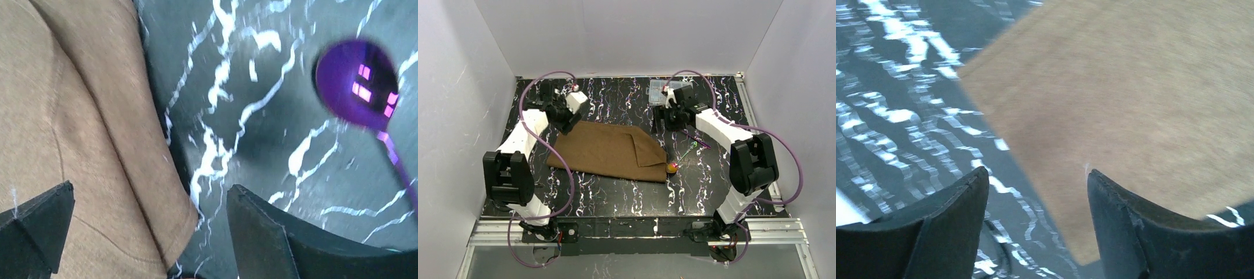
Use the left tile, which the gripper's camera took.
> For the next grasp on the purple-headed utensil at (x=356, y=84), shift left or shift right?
Right.
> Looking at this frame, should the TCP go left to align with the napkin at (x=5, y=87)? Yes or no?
Yes.
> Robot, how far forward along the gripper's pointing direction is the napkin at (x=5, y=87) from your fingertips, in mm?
136 mm.
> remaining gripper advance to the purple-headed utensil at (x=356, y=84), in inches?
2.4 in.
